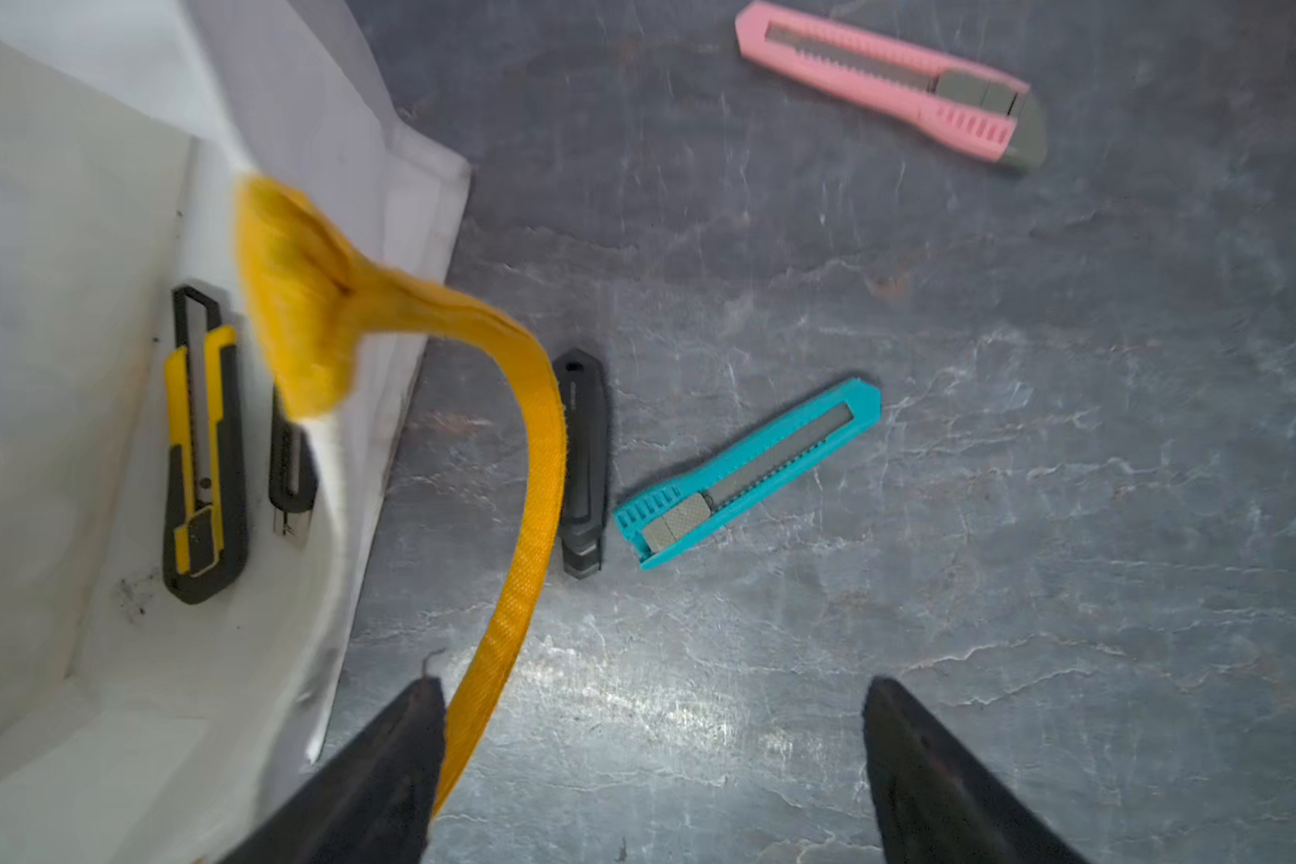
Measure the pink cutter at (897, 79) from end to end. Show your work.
Actual size ≈ 16.1 cm
Edges: (736, 18), (1044, 136)
Apparent size = √((1044 − 736)² + (136 − 18)²) = 330 px
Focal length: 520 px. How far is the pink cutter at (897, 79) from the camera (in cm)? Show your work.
Distance = focal length × actual size ÷ apparent size = 520 × 16.1 ÷ 330 = 25.4 cm
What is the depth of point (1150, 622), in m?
0.248
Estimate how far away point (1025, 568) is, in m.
0.255
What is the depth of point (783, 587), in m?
0.266
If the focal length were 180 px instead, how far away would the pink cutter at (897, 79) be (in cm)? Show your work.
Distance = focal length × actual size ÷ apparent size = 180 × 16.1 ÷ 330 = 8.8 cm
